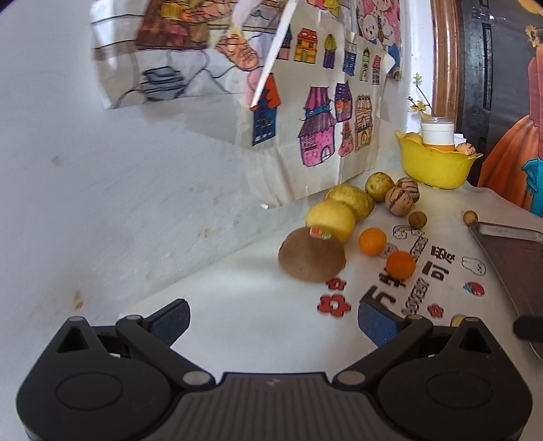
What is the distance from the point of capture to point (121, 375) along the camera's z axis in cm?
5.1

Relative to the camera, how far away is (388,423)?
3.9 cm

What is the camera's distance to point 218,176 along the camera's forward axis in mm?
262

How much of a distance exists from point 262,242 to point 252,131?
0.13m

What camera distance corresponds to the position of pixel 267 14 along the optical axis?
22.4cm

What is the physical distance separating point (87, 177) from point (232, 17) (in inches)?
7.77

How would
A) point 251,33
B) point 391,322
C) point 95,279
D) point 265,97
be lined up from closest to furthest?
1. point 391,322
2. point 95,279
3. point 251,33
4. point 265,97

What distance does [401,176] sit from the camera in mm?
562

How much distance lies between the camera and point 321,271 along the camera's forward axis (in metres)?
0.24

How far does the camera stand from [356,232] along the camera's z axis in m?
0.35

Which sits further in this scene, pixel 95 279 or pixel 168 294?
pixel 168 294

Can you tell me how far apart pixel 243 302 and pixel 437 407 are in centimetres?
20.6

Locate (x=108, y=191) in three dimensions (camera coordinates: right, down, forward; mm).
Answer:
(-131, -26, 183)

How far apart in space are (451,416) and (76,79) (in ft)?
0.83

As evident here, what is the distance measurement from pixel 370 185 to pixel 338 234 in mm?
173

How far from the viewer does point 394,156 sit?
60.8cm

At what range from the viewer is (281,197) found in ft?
0.99

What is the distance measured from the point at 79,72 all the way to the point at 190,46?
0.10 meters

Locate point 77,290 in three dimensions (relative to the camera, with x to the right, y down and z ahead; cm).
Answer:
(-17.0, 5.8, 17.9)

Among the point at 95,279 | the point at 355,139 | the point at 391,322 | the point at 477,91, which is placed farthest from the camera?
the point at 477,91

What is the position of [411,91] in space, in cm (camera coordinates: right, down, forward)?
(36.3, -34.4, 55.9)

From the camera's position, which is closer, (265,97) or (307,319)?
(307,319)

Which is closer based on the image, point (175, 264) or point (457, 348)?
point (457, 348)
